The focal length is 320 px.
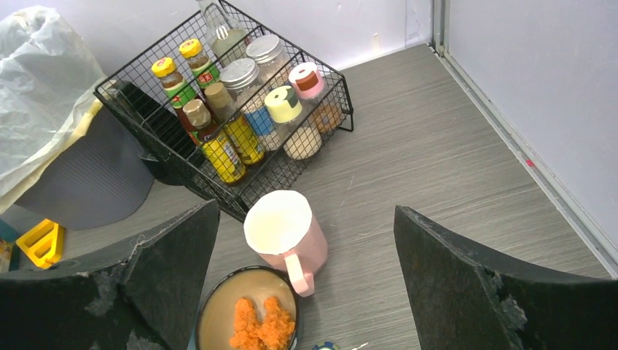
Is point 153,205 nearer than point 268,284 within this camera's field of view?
No

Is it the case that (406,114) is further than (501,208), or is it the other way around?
(406,114)

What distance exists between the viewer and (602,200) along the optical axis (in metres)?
0.372

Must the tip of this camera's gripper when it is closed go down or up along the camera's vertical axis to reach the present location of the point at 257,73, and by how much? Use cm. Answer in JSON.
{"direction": "up", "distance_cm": 16.5}

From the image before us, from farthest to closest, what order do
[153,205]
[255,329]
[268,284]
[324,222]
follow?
1. [153,205]
2. [324,222]
3. [268,284]
4. [255,329]

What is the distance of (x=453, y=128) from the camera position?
0.514 m

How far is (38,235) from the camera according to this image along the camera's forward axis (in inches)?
24.78

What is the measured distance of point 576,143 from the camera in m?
0.387

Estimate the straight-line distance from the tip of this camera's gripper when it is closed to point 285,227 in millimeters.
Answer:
207

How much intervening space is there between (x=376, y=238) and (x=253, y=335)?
0.198 m

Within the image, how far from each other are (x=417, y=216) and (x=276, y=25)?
63.2 cm

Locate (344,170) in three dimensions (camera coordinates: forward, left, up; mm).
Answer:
(523, -55, 9)

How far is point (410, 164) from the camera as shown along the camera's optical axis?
0.494 metres

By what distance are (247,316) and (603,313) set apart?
0.380 m

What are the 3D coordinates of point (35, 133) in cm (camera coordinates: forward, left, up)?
(41.7, 36.9, 5.8)

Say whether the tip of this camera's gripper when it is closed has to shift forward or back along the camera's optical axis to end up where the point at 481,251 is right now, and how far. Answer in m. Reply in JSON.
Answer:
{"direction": "back", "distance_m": 0.060}

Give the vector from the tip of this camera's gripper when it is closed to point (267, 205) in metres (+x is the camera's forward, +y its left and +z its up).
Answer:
(0.228, 0.049, -0.018)

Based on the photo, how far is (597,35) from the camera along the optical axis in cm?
32.0

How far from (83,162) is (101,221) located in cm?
14.4

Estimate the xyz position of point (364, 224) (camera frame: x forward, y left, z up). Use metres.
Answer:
(0.451, -0.076, -0.070)

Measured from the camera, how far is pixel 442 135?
20.17 inches

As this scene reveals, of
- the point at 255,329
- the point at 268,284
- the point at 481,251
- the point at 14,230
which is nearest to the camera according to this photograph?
the point at 481,251

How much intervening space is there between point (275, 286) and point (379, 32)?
0.575 metres

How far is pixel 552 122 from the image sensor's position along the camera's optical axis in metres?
0.419

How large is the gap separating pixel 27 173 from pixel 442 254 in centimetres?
55.7

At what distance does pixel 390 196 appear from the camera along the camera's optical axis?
0.468m

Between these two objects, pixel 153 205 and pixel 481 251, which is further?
pixel 153 205
